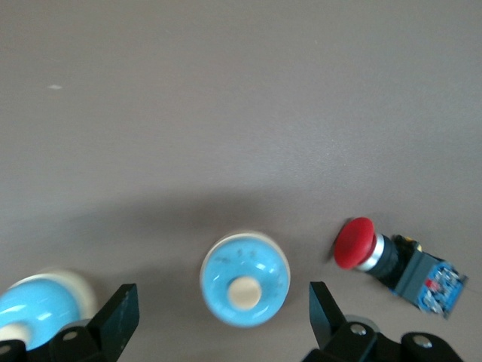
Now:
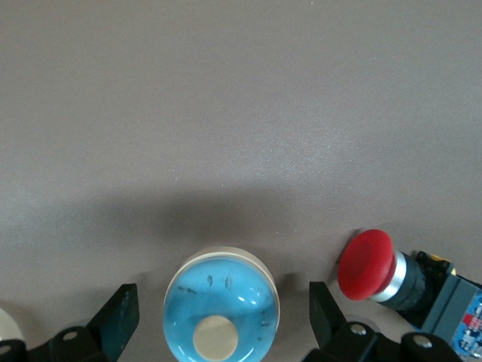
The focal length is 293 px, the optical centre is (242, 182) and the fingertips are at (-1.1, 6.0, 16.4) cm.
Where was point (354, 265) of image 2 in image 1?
[346, 244]
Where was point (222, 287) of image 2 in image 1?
[248, 257]
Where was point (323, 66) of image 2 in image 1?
[324, 91]
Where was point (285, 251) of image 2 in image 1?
[294, 234]
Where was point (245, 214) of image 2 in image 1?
[262, 206]
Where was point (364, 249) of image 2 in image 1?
[354, 232]
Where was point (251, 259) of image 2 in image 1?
[268, 239]
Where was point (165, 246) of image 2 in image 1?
[199, 232]
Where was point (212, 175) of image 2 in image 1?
[237, 175]
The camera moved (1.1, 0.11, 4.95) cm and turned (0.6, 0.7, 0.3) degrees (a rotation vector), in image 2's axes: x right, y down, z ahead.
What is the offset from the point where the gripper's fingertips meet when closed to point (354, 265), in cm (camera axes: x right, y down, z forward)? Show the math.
In image 1: (346, 244)
Lens distortion: small
Without the rotation = (346, 244) rotated by (-0.6, -0.7, -0.3) degrees = (343, 246)
Shift in y = 246 - 265 = -19 px
Pixels from centre = 246 - 182 = 64 px
Depth = (focal length * move down - pixels from centre * move ahead) / shift = (293 * 0.11 - 64 * 4.95) / (-19) = (32.23 - 316.8) / (-19) = -284.57 / (-19) = 15.0 cm
Right of the camera = (x - centre x) * depth / focal length = (354 - 242) * 15.0 / 293 = 5.7 cm
Down from the camera = (y - centre y) * depth / focal length = (265 - 182) * 15.0 / 293 = 4.2 cm
Offset = (right, down, depth) - fingertips = (5.7, 4.2, 15.0) - (-1.1, 6.0, 16.4) = (6.8, -1.8, -1.4) cm
Would the fingertips close on that exact spot? no
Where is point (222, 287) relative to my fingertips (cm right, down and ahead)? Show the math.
In image 1: (248, 257)
Lens distortion: small
Without the rotation = (248, 257) rotated by (-0.6, -0.7, -0.3) degrees = (245, 260)
Shift in y = 260 - 287 = -27 px
Pixels from centre = 260 - 182 = 78 px
Depth = (focal length * move down - pixels from centre * move ahead) / shift = (293 * 0.11 - 78 * 4.95) / (-27) = (32.23 - 386.1) / (-27) = -353.87 / (-27) = 13.1 cm
Right of the camera = (x - centre x) * depth / focal length = (222 - 242) * 13.1 / 293 = -0.9 cm
Down from the camera = (y - centre y) * depth / focal length = (287 - 182) * 13.1 / 293 = 4.7 cm
Offset = (right, down, depth) - fingertips = (-0.9, 4.7, 13.1) - (-1.1, 6.0, 16.4) = (0.2, -1.3, -3.3) cm
Would the fingertips close on that exact spot? maybe
